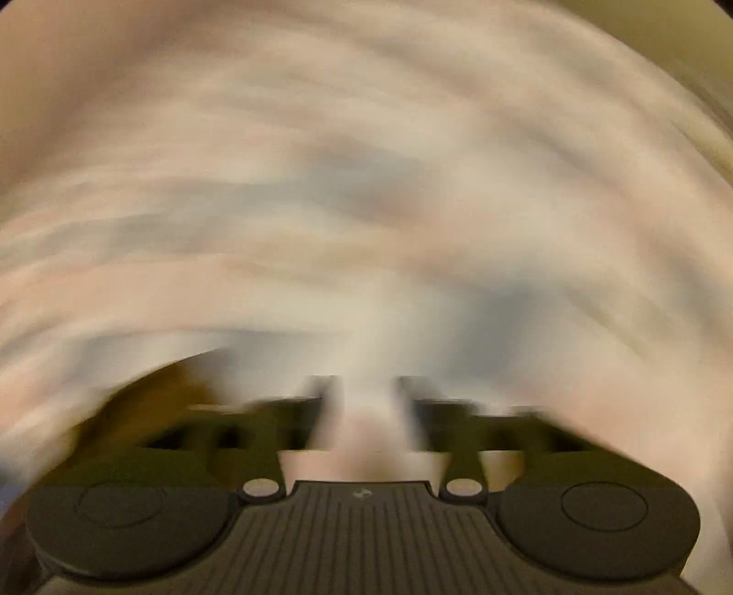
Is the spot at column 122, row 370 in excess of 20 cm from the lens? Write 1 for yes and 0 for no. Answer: 1
